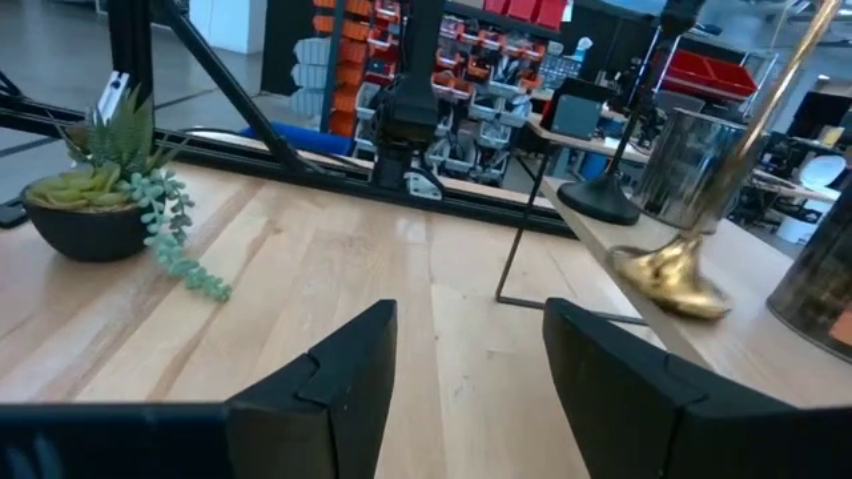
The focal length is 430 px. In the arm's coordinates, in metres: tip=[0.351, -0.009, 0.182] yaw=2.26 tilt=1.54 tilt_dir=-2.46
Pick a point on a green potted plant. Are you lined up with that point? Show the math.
Green potted plant: pixel (108, 208)
Spot straight below the gripper: below the picture
Gap right in the picture ≈ -0.263 m
Gap up in the picture ≈ 0.247 m
Picture right, in the arm's axes = (cos(yaw), sin(yaw)) = (cos(2.26), sin(2.26)) = (-0.636, 0.772)
Picture up, in the arm's axes = (-sin(yaw), cos(yaw)) = (-0.772, -0.636)
Move = gap right · picture right + gap up · picture up = -0.263 · (-0.636, 0.772) + 0.247 · (-0.772, -0.636) = (-0.023, -0.360) m
Goal = tip + move = (0.351, -0.009) + (-0.023, -0.360) = (0.328, -0.369) m
Length of the move = √((-0.023)² + (-0.360)²) = 0.361 m
Lined up (within 0.02 m)? 0.361 ≥ 0.02, so no
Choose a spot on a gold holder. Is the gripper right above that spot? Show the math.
Gold holder: pixel (660, 270)
Spot straight below the gripper: below the picture
Gap right in the picture ≈ 0.127 m
Gap up in the picture ≈ 0.124 m
Picture right, in the arm's axes = (cos(yaw), sin(yaw)) = (cos(2.26), sin(2.26)) = (-0.636, 0.772)
Picture up, in the arm's axes = (-sin(yaw), cos(yaw)) = (-0.772, -0.636)
Move = gap right · picture right + gap up · picture up = 0.127 · (-0.636, 0.772) + 0.124 · (-0.772, -0.636) = (-0.176, 0.019) m
Goal = tip + move = (0.351, -0.009) + (-0.176, 0.019) = (0.175, 0.010) m
Length of the move = √((-0.176)² + 0.019²) = 0.177 m
Lined up (within 0.02 m)? 0.177 ≥ 0.02, so no
